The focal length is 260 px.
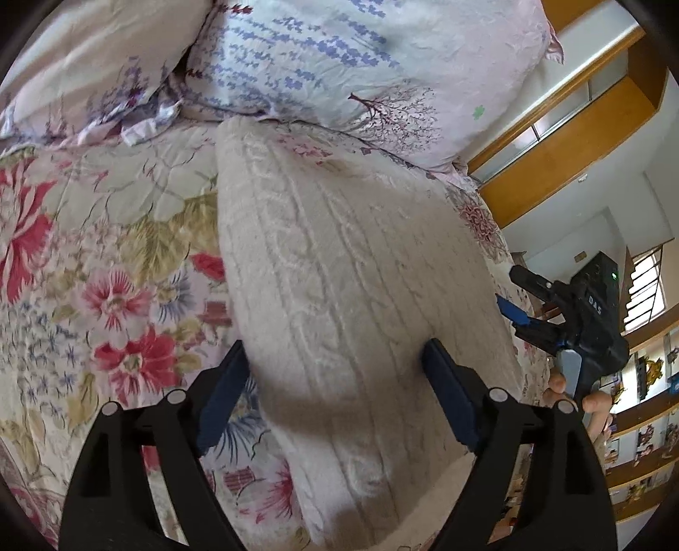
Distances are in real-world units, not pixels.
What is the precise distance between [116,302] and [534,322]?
376 millimetres

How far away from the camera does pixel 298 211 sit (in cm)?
11.3

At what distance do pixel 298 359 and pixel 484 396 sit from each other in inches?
2.64

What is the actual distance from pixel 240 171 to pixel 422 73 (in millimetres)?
207

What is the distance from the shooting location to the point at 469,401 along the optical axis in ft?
0.228

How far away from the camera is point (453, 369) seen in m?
0.086

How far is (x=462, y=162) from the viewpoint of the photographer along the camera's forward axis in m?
0.505

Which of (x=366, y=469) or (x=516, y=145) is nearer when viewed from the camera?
(x=366, y=469)

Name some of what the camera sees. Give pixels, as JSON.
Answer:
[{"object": "floral quilt", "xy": [106, 254]}, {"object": "wooden cupboard", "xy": [572, 148]}, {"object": "beige cable-knit garment", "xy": [339, 254]}]

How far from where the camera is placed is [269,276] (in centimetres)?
10.1

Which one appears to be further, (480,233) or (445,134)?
(480,233)

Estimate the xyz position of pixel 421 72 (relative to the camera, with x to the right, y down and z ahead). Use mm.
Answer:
(81, -199, 187)

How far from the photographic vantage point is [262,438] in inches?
3.93

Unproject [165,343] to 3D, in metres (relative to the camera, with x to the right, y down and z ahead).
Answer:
(-0.082, 0.032, 0.100)

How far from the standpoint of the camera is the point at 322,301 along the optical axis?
0.322 ft

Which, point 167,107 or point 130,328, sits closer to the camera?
point 130,328

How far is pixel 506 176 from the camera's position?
4.040 ft

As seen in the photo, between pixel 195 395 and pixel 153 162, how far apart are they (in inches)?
5.60
